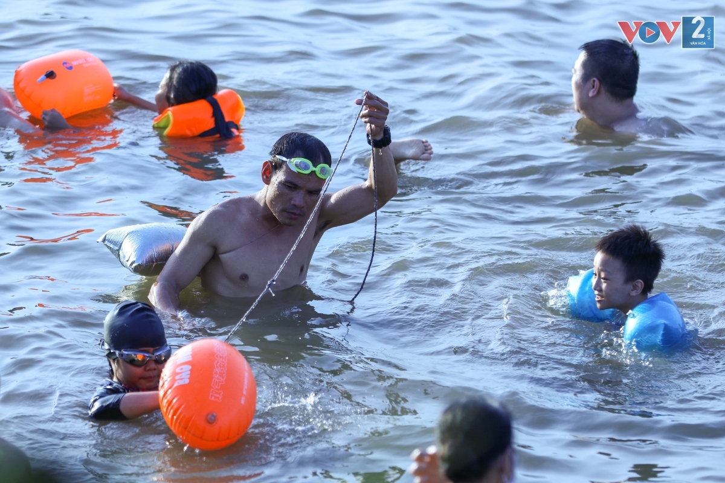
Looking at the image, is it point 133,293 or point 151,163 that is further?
point 151,163

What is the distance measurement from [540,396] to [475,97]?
13009mm

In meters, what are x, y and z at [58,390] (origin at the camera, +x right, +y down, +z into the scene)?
(-1.63, 0.80, 9.21)

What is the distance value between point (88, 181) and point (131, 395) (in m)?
7.84

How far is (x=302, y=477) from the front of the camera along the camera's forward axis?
7.74 m

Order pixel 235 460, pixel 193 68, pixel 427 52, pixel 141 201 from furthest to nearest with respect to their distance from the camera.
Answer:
1. pixel 427 52
2. pixel 193 68
3. pixel 141 201
4. pixel 235 460

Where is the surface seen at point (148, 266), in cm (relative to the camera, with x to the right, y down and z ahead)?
(-145, 17, 1162)

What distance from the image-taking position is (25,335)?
10383 millimetres

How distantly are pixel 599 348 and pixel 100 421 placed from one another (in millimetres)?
3506

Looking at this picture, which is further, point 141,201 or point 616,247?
point 141,201

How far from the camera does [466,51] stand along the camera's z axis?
25.4 m

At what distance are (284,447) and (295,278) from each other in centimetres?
346

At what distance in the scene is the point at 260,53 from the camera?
2489 cm

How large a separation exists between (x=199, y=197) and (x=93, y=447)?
7.60 m

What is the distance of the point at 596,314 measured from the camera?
11469mm

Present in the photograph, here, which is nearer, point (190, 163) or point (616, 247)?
point (616, 247)

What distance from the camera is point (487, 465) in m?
4.71

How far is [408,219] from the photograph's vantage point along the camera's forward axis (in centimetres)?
1538

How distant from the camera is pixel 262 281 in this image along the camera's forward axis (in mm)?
11172

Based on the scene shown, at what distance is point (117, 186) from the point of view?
52.0ft

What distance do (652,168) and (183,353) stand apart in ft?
34.7

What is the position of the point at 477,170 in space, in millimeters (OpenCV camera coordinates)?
(1188, -732, 17687)

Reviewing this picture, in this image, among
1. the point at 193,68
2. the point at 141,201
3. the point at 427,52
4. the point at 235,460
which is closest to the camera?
the point at 235,460
